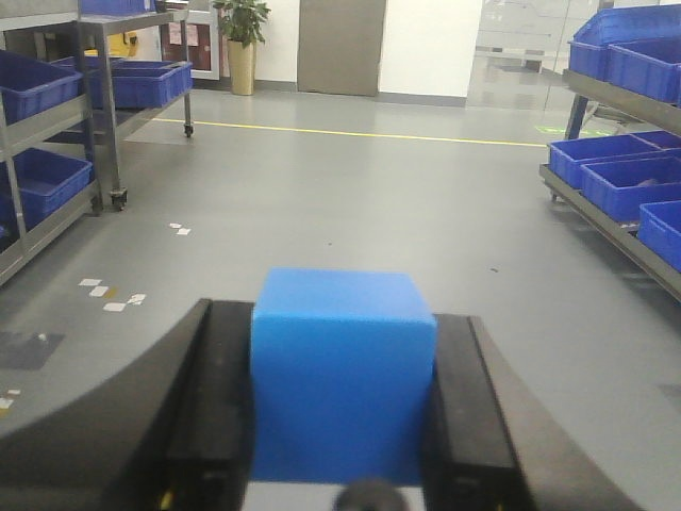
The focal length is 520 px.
Report the depth value at the surface at (591, 336). Answer in metres. A rough figure will do. Reply in plain English.
1.8 meters or so.

Give the 3D distance separating the solid blue matte cube at (343, 382) and the surface at (119, 188). Answer in metres. A rough figure will do. Reply in plain English.
Looks like 2.6 meters.

I wonder if the surface at (616, 320) is further away from the camera than the solid blue matte cube at (343, 382).
Yes.

